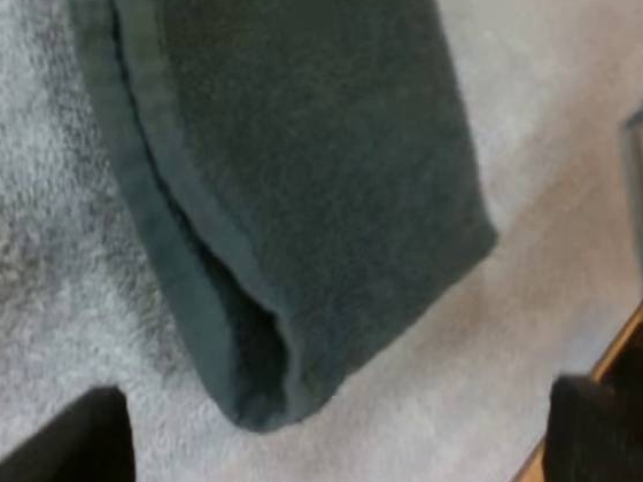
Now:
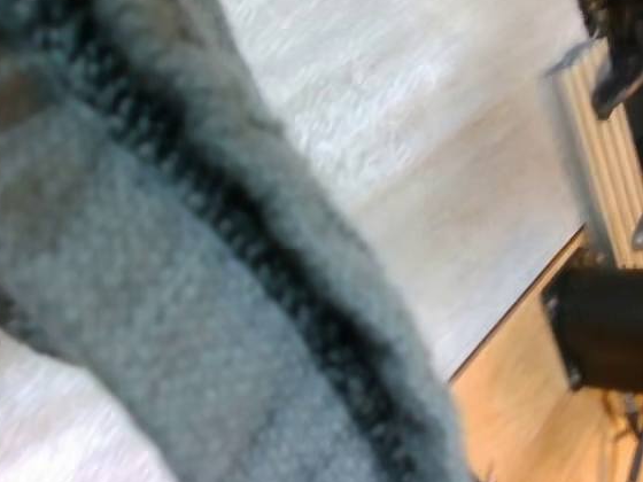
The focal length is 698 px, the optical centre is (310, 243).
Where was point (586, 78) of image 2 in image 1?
out of view
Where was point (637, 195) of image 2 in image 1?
out of view
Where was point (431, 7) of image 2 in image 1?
[519, 48]
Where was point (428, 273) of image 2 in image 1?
[496, 370]
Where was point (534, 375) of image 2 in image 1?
hidden
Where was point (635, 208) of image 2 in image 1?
out of view
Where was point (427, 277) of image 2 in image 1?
[494, 375]
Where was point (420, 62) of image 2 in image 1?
[504, 115]
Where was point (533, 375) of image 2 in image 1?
hidden
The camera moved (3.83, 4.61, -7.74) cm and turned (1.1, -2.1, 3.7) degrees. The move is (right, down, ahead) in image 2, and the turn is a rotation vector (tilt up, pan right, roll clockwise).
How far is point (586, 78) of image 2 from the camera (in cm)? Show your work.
Same point in image 1: out of view, so can't triangulate
Depth by eye ~ 53.3 cm
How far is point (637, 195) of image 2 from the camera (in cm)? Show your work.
Same point in image 1: out of view, so can't triangulate
Depth by eye ~ 58.1 cm
